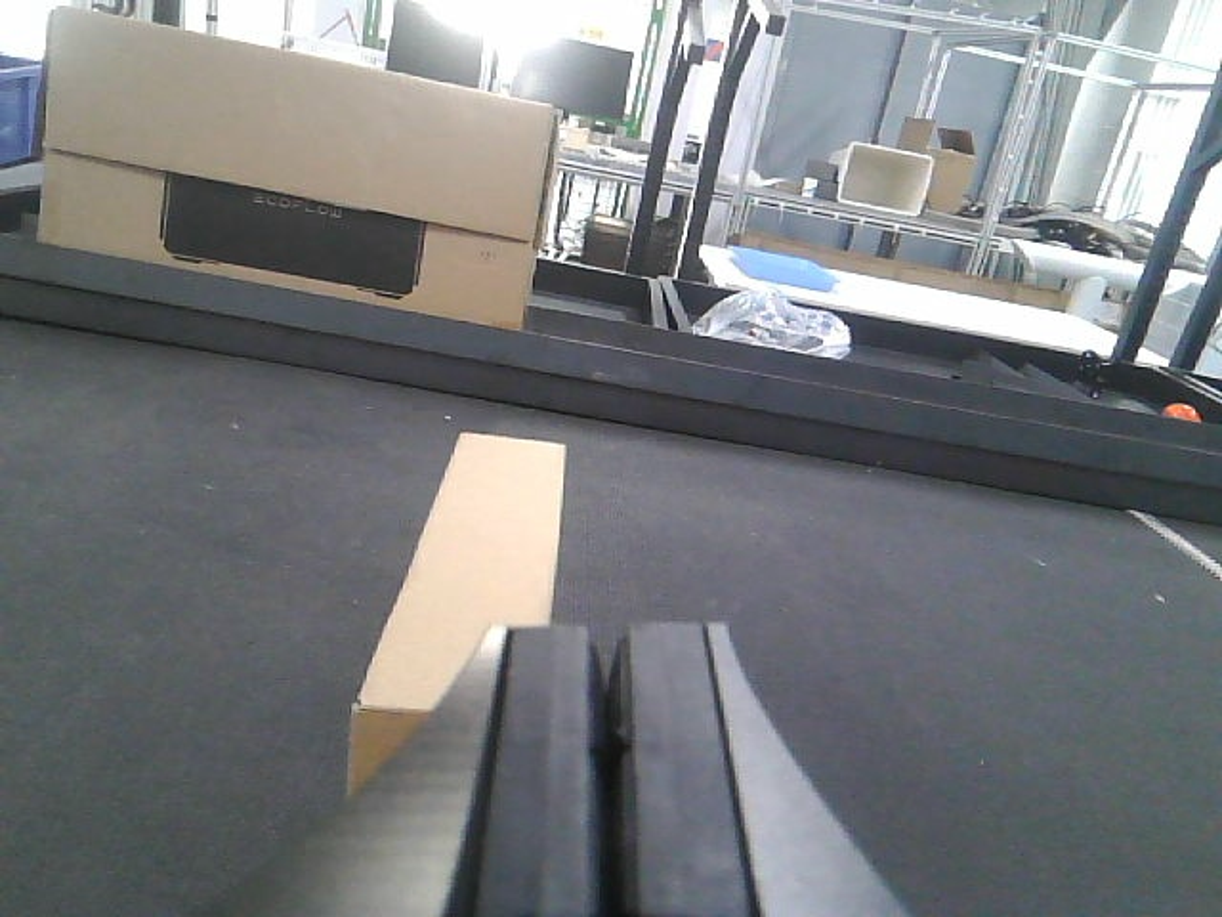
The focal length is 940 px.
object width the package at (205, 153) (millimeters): 216
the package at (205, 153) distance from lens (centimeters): 90.4
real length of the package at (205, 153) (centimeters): 46.4
